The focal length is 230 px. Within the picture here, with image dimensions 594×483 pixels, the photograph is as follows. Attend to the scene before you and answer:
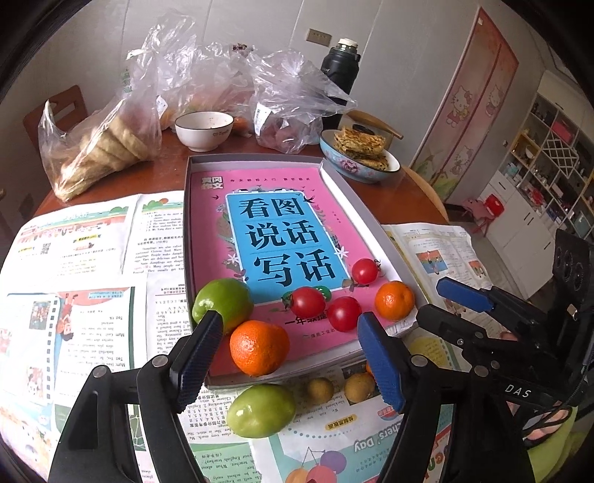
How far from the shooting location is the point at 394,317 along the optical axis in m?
0.204

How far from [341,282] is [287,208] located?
4.95 inches

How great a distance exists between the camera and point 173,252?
230 millimetres

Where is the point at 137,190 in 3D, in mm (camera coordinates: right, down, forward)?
(-235, -98, 281)

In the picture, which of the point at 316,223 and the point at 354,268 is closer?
the point at 354,268

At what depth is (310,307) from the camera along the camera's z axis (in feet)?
0.630

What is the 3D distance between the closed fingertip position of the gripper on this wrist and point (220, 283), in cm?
6.1

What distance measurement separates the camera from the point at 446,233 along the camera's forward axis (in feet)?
1.308

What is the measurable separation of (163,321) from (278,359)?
11.4 cm

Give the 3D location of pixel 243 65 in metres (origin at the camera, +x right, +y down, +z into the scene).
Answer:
(-0.094, -0.365, 0.325)

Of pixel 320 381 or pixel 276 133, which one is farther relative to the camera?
pixel 276 133

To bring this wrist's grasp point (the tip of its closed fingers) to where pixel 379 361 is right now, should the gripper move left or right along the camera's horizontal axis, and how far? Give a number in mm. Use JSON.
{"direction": "right", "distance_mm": 37}

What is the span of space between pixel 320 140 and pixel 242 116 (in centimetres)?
18.2

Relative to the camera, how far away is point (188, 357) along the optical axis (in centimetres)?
7.4

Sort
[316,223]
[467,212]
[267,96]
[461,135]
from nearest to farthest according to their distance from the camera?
[316,223] → [267,96] → [461,135] → [467,212]

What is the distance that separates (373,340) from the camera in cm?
9.4

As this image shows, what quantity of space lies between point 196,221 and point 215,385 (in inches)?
7.34

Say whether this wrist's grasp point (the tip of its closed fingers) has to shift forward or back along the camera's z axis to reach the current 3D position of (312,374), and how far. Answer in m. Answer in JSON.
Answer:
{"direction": "forward", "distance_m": 0.051}

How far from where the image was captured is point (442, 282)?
0.178 metres

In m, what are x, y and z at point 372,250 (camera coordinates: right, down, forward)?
(0.105, -0.005, 0.289)

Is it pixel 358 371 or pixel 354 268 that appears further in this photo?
pixel 354 268

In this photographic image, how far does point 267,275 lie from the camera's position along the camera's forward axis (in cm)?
22.8

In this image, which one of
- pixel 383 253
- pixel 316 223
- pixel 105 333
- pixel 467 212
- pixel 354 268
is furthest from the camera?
pixel 467 212

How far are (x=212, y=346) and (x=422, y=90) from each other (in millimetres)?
1685

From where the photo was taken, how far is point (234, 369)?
0.160m

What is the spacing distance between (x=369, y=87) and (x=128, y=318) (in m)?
1.422

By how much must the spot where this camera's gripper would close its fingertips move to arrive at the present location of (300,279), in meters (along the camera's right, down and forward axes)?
(0.009, -0.009, 0.104)
